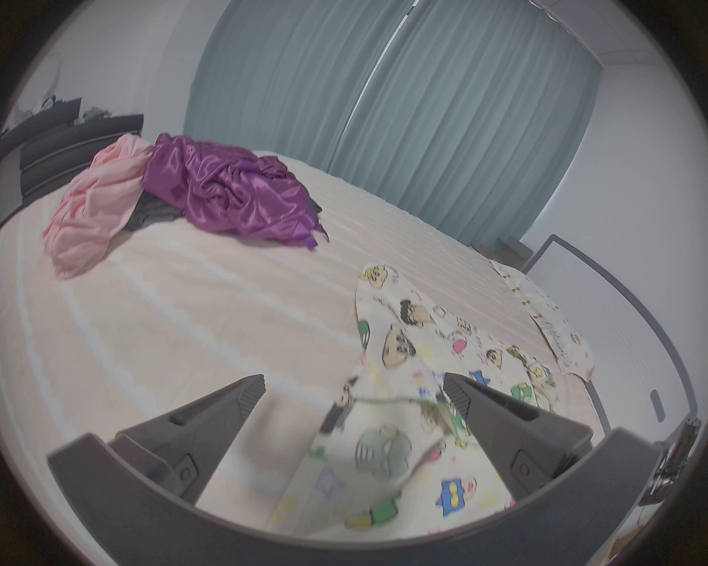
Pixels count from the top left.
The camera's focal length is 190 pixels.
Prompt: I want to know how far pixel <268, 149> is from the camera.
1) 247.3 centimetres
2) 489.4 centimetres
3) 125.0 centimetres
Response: 3

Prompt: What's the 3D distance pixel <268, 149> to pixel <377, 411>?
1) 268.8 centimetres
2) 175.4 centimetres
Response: 2

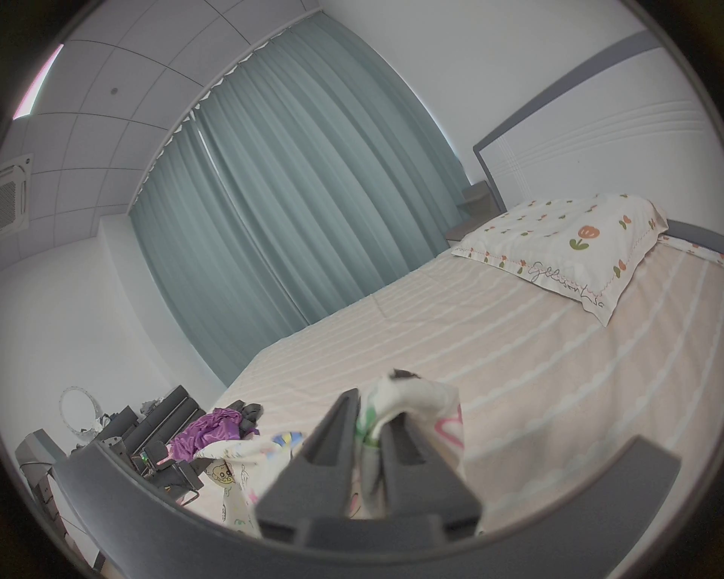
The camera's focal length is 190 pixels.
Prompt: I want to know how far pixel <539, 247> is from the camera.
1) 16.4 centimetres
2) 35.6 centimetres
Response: 2

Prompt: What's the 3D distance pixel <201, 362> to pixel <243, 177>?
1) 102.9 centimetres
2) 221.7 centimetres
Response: 2

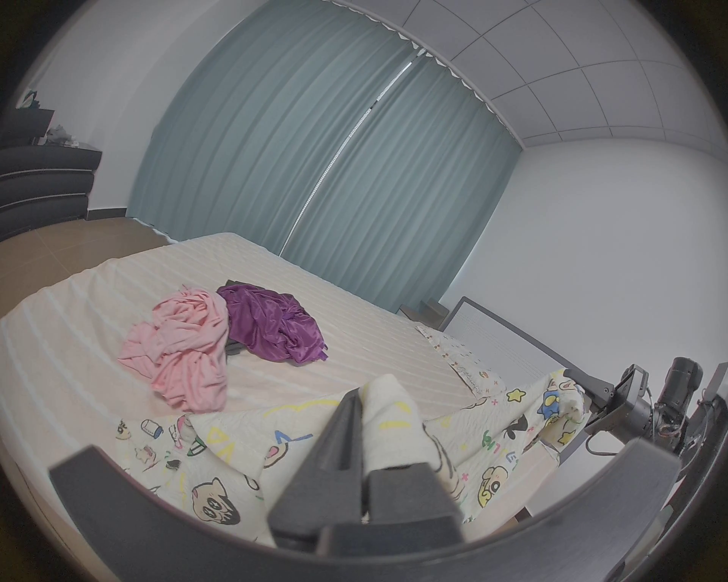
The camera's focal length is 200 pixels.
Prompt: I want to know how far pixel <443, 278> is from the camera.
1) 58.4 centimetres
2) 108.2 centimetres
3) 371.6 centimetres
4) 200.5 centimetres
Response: 4

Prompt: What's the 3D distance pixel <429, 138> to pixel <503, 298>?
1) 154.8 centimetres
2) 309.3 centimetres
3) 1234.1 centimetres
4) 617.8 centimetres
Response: 1

